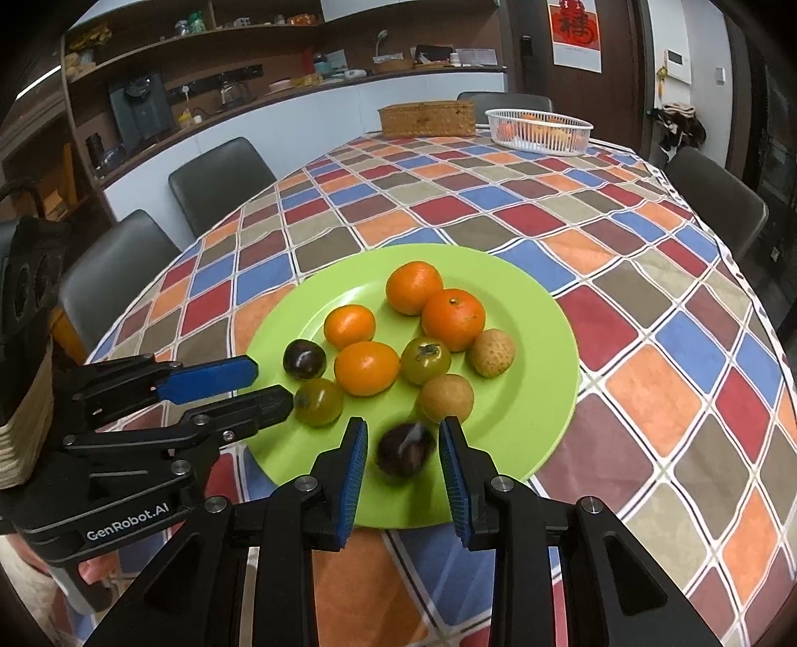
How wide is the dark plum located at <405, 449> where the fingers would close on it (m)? 0.024 m
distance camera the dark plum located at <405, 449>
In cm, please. 13.3 cm
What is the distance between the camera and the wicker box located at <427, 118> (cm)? 64.7 cm
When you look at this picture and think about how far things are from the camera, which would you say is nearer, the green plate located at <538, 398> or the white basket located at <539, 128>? the green plate
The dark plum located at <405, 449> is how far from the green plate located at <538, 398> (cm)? 7.7 cm
